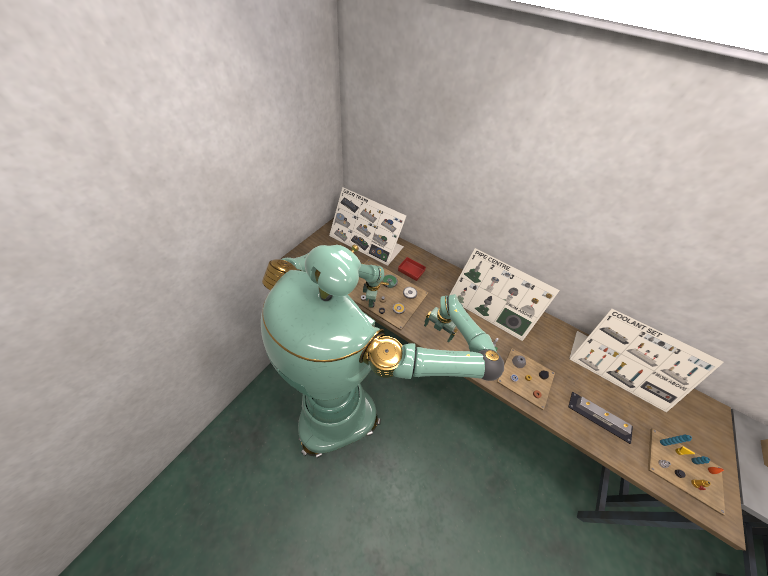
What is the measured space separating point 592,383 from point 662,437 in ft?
0.968

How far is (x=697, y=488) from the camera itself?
3.563 feet

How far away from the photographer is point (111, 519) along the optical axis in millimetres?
1534

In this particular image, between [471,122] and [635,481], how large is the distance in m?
1.531

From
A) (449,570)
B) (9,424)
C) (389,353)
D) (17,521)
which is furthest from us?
(449,570)

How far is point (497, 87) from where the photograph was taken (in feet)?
3.401

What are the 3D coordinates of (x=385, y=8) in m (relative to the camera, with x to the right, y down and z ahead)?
(0.006, -1.045, 1.076)

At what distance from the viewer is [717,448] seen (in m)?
1.191

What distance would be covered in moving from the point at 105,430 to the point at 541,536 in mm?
2286

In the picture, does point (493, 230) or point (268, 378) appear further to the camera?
point (268, 378)

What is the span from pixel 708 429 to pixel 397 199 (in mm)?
1769

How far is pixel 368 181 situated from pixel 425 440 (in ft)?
5.527

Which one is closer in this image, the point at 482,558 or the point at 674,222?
the point at 674,222

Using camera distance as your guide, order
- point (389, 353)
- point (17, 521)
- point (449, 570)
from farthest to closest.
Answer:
point (449, 570) > point (17, 521) > point (389, 353)

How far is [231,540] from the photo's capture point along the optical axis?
153.7 centimetres

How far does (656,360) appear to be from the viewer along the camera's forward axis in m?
1.232

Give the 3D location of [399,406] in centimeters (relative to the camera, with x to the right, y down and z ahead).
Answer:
(10.9, 83.3, 202.2)

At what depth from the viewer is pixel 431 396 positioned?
6.830 feet

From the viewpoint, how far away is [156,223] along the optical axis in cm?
99.6

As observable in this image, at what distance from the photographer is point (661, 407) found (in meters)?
1.266

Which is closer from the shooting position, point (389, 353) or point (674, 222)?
point (389, 353)

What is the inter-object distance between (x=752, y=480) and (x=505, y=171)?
155.8cm

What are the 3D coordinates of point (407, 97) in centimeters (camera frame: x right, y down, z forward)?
(10.1, -82.1, 124.0)
